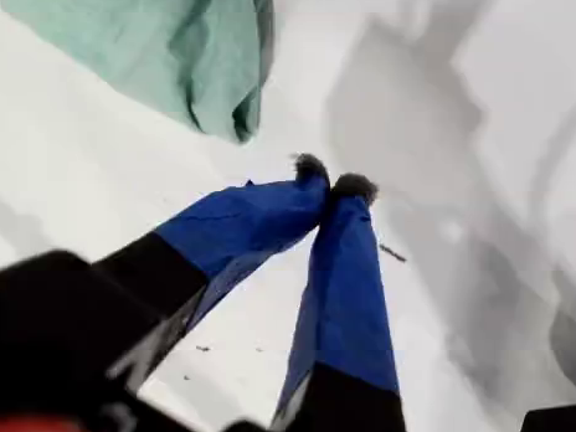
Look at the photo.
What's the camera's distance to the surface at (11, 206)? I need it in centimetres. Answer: 45.5 cm.
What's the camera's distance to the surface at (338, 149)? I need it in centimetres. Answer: 30.3 cm.
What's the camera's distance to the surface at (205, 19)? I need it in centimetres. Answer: 31.6 cm.
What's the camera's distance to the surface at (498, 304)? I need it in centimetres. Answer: 27.7 cm.
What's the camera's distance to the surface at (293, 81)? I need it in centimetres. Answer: 30.7 cm.
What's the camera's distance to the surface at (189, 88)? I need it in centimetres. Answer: 33.6 cm.
